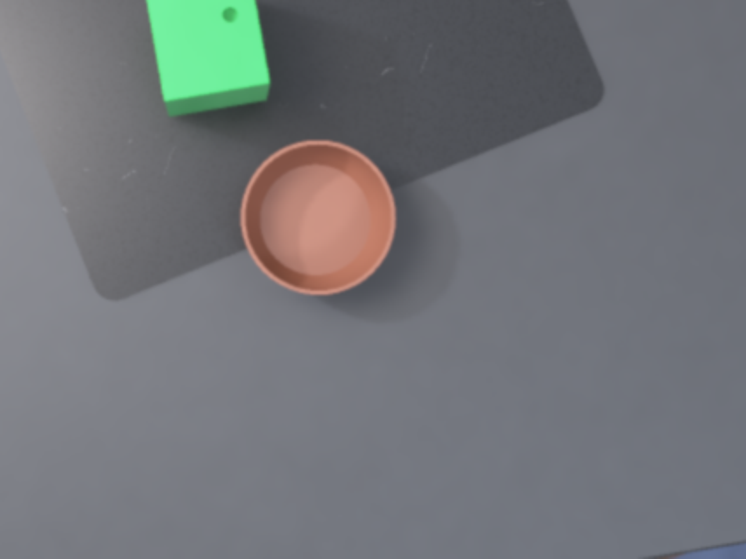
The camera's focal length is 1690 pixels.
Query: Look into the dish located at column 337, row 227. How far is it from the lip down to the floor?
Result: 3 centimetres
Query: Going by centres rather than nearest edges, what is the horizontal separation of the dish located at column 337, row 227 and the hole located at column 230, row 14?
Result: 12 centimetres
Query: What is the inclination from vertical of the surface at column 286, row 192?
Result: 90 degrees
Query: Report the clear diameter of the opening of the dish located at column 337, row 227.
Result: 8 centimetres
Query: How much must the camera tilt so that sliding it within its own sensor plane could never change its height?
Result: 5 degrees
